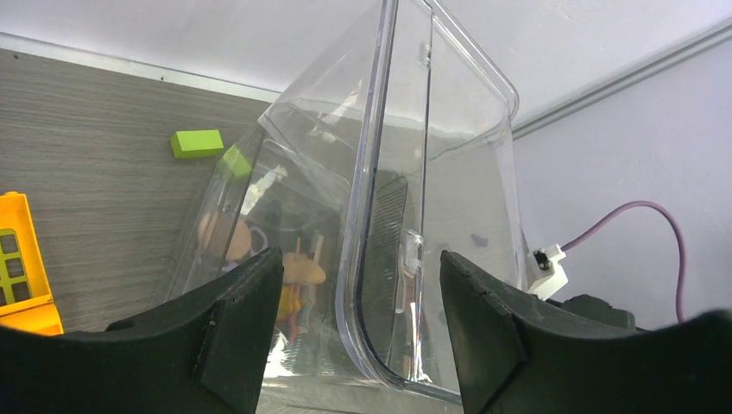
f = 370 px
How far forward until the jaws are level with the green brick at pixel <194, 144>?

24.9 centimeters

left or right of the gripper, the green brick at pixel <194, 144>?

left

